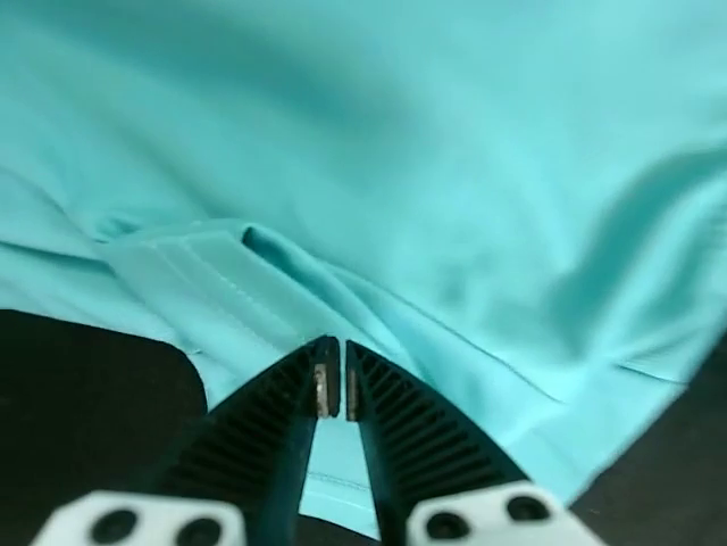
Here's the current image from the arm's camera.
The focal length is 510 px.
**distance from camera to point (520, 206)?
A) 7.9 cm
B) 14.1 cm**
B

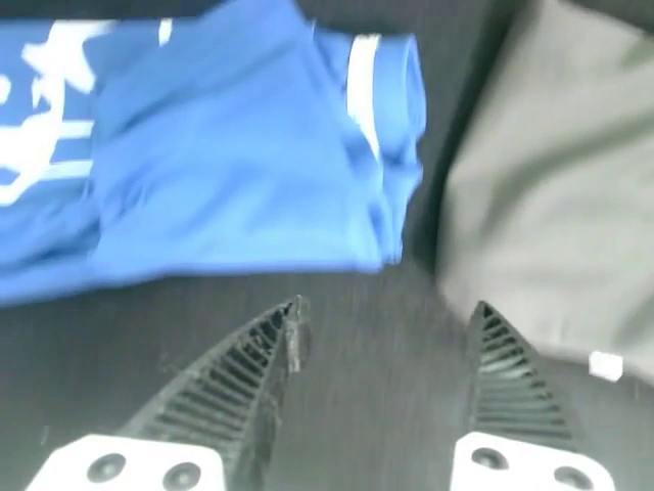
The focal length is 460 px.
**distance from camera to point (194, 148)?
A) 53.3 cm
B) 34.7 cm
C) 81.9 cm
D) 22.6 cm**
D

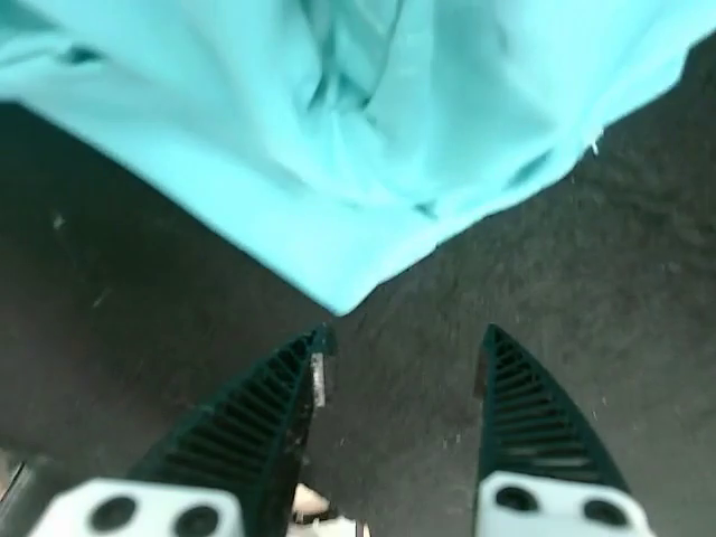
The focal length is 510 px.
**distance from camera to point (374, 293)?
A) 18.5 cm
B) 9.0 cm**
A

